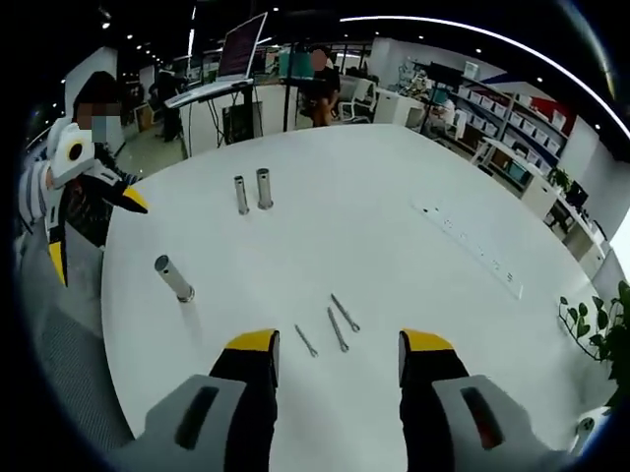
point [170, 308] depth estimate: 18.7 cm
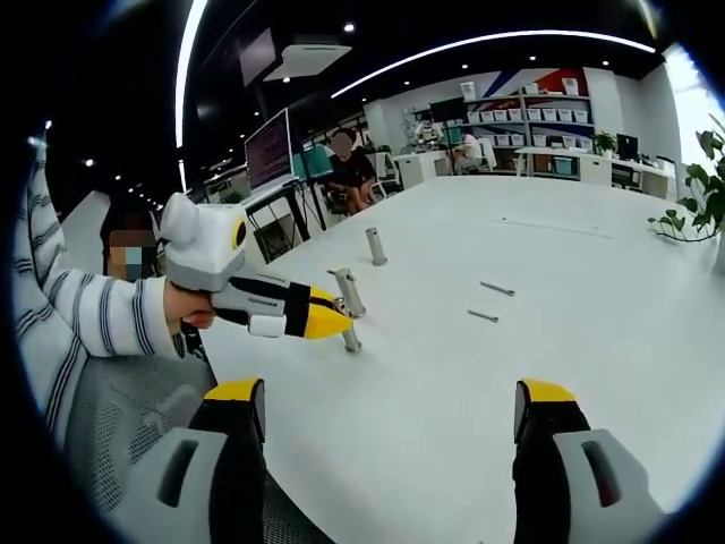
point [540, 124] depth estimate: 327.3 cm
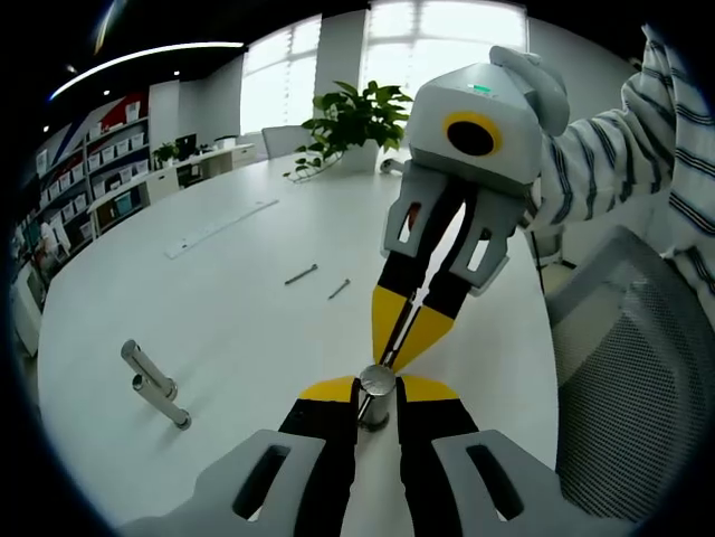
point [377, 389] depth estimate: 11.7 cm
